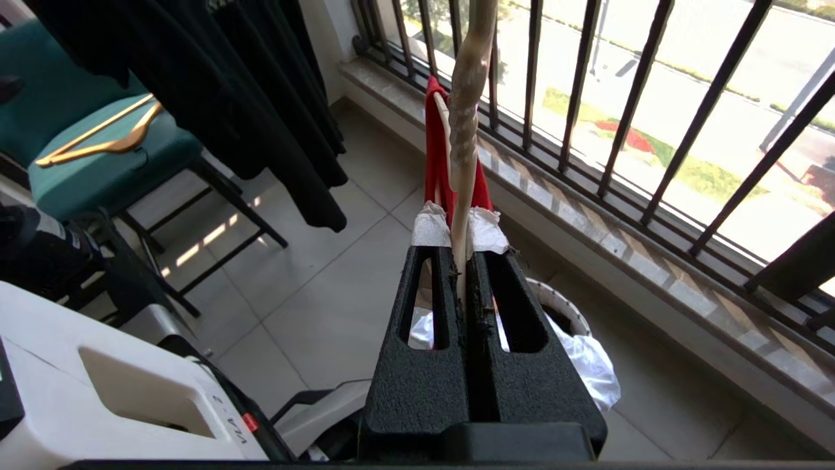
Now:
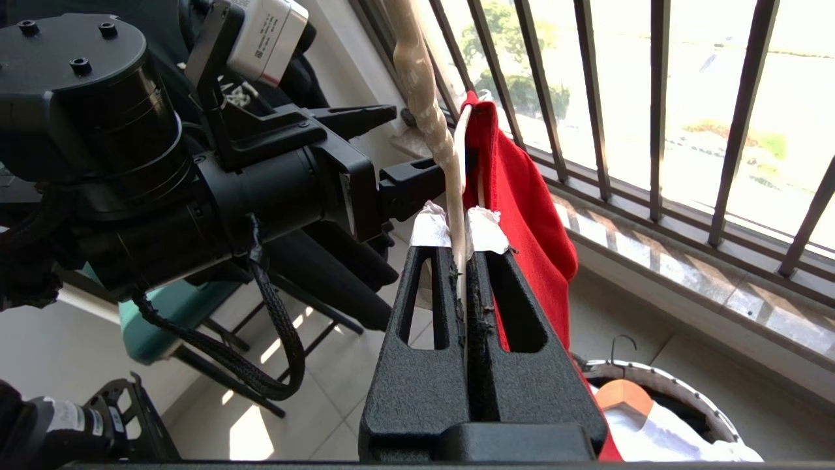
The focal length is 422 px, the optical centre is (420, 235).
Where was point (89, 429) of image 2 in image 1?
[69, 241]
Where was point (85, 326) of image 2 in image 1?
out of view
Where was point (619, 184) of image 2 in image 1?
[538, 138]
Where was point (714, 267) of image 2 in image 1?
[597, 214]
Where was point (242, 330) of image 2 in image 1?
[160, 230]
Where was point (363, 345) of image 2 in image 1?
[286, 257]
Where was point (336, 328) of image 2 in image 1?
[260, 238]
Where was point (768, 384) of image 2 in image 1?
[617, 312]
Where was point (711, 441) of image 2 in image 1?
[571, 335]
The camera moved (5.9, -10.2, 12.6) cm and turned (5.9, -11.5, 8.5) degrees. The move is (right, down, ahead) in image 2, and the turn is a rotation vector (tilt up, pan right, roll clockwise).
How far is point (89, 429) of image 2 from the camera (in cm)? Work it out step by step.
Same point in image 1: (69, 241)
Lens distortion: small
With the camera's turn undone = (69, 241) rotated by (-5.9, 11.5, -8.5) degrees = (197, 321)
Shift in x = 197 - 89 = 108 px
Pixels from centre = 197 - 420 = -223 px
Depth = (focal length * move right - pixels from centre * move ahead) / shift = (422 * 5.9 - (-223) * 12.6) / 108 = (2489.8 - (-2809.8)) / 108 = 5299.6 / 108 = 49.1 cm
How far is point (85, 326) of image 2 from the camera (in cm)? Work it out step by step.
Same point in image 1: out of view, so can't triangulate
Depth by eye ≈ 149.8 cm
